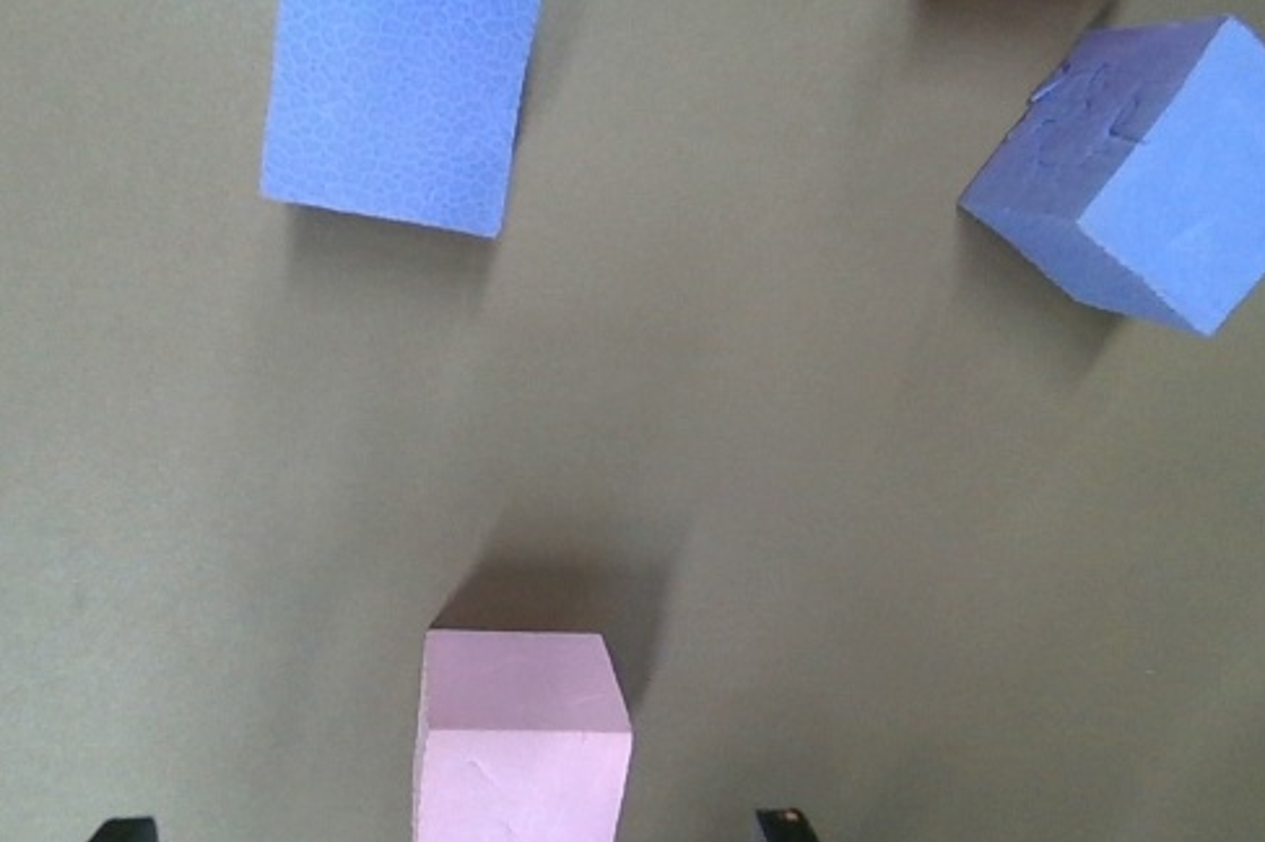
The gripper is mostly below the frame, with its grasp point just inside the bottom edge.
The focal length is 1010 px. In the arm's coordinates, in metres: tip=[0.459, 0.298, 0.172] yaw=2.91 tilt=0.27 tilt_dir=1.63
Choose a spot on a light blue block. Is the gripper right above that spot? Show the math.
Light blue block: at (398, 45)
Where the gripper would land: (444, 445)
Gap right in the image ≈ -0.007 m
Gap up in the image ≈ 0.121 m
Image right, in the arm's axes = (cos(yaw), sin(yaw)) = (cos(2.91), sin(2.91)) = (-0.973, 0.230)
Image up, in the arm's axes = (-sin(yaw), cos(yaw)) = (-0.230, -0.973)
Move = gap right · image right + gap up · image up = -0.007 · (-0.973, 0.230) + 0.121 · (-0.230, -0.973) = (-0.021, -0.119) m
Target = tip + move = (0.459, 0.298) + (-0.021, -0.119) = (0.438, 0.179) m
Distance to move = √((-0.021)² + (-0.119)²) = 0.121 m
Lined up (within 0.02 m)? 0.121 ≥ 0.02, so no
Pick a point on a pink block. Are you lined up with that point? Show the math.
Pink block: at (526, 728)
Where the gripper would land: (444, 445)
Gap right in the image ≈ 0.019 m
Gap up in the image ≈ -0.069 m
Image right, in the arm's axes = (cos(yaw), sin(yaw)) = (cos(2.91), sin(2.91)) = (-0.973, 0.230)
Image up, in the arm's axes = (-sin(yaw), cos(yaw)) = (-0.230, -0.973)
Move = gap right · image right + gap up · image up = 0.019 · (-0.973, 0.230) + (-0.069) · (-0.230, -0.973) = (-0.003, 0.072) m
Target = tip + move = (0.459, 0.298) + (-0.003, 0.072) = (0.456, 0.370) m
Distance to move = √((-0.003)² + 0.072²) = 0.072 m
Lined up (within 0.02 m)? 0.072 ≥ 0.02, so no
